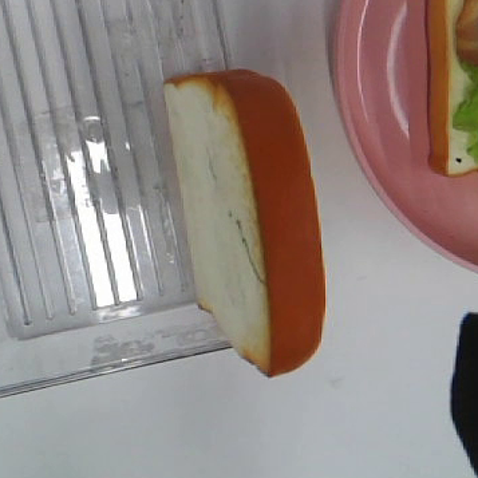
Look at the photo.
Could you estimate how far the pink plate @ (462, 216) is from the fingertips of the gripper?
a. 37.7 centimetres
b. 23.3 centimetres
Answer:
b.
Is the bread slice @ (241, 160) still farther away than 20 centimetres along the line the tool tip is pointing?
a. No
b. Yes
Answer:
a.
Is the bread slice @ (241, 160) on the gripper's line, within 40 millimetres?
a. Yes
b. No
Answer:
a.
